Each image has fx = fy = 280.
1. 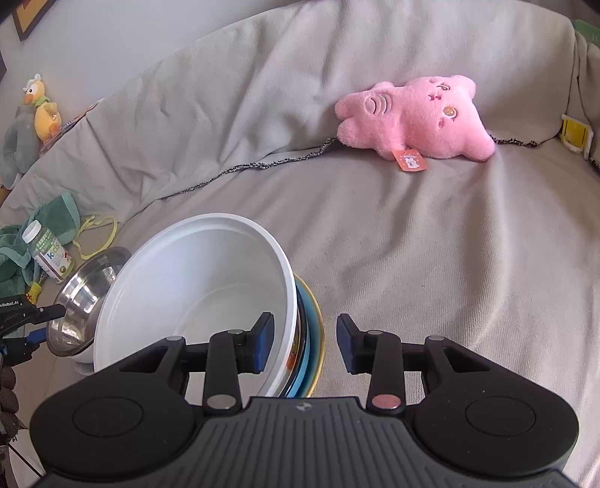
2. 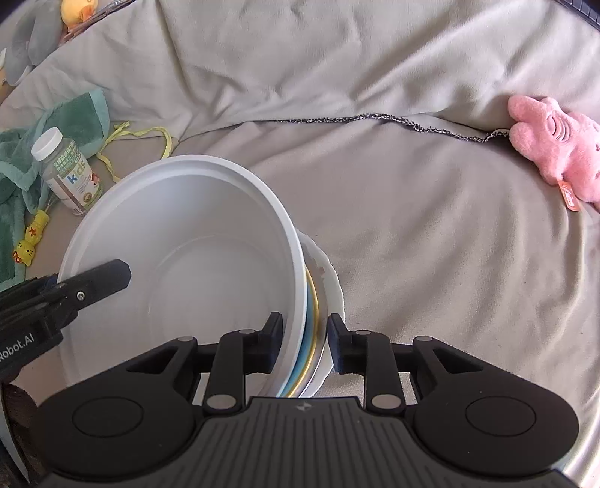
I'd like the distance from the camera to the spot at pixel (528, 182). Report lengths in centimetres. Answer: about 29.0cm
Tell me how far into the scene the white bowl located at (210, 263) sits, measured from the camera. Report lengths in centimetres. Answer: about 16.3cm
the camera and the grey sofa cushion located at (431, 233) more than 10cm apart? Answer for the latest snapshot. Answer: yes
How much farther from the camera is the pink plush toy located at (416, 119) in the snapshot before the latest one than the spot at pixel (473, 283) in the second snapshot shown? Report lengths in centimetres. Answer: 10.3cm
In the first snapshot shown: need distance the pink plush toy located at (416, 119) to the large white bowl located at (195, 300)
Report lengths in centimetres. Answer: about 35.7cm
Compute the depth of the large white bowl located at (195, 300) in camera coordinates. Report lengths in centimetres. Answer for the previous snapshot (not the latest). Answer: about 17.1cm
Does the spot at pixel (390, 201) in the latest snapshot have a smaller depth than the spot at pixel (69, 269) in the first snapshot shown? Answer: yes
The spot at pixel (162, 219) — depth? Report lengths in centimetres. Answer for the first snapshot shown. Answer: about 46.7cm
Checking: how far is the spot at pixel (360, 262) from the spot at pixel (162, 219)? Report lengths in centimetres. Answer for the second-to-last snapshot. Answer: about 37.6cm
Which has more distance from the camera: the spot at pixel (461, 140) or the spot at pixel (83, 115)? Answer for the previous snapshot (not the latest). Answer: the spot at pixel (83, 115)
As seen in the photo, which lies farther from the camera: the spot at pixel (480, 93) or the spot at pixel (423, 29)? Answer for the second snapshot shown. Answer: the spot at pixel (480, 93)
